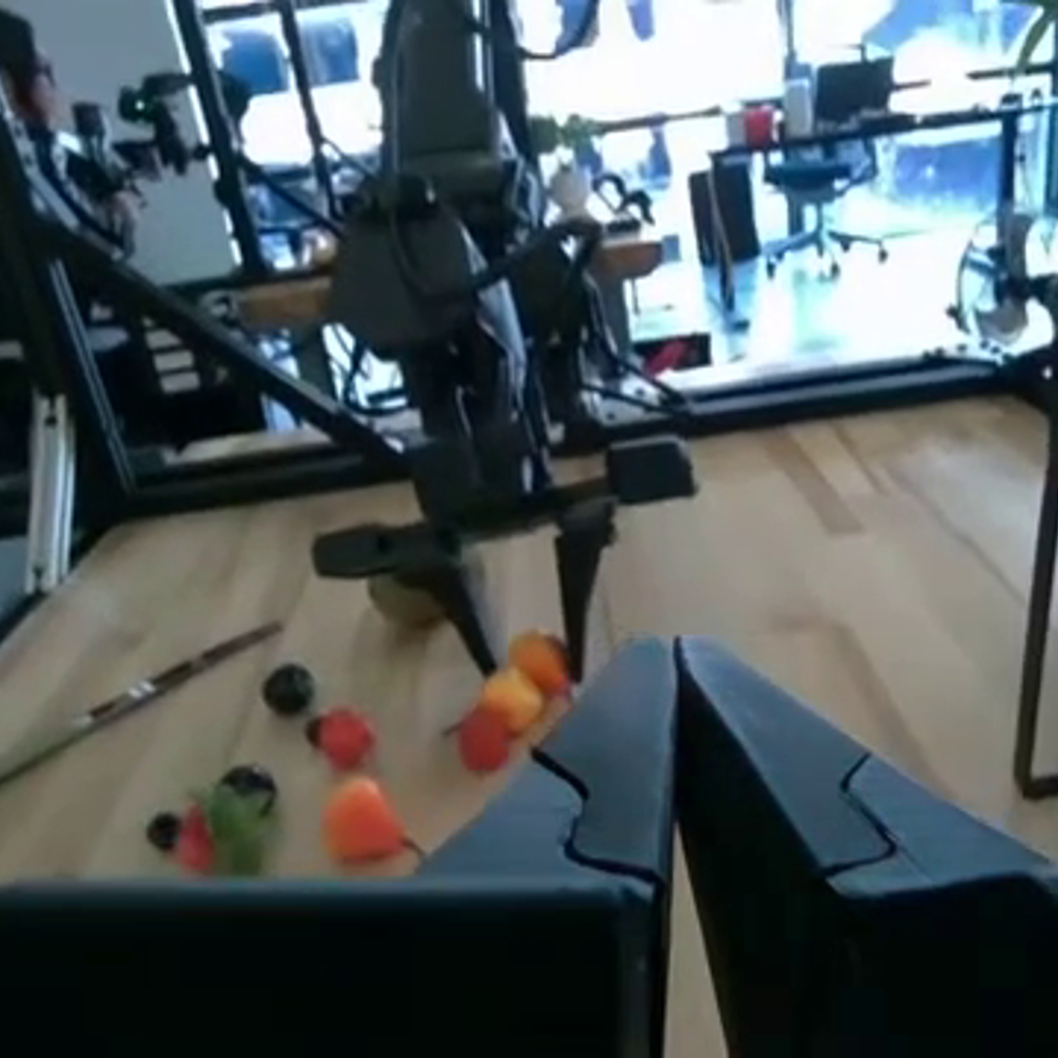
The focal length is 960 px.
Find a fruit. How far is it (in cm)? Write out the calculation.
Position in the image: (362, 833)
Endpoints: (340, 786), (376, 859)
Span in the image = √((376 − 340)² + (859 − 786)²) = 81 px
Actual span ≈ 3.2 cm
Depth = focal length × actual span / span in the image = 960 × 3.2 / 81 = 37.9 cm
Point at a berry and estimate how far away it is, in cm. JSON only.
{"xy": [292, 686], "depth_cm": 47.4}
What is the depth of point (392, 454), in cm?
75.8
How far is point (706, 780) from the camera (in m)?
0.084
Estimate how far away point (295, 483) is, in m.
0.761
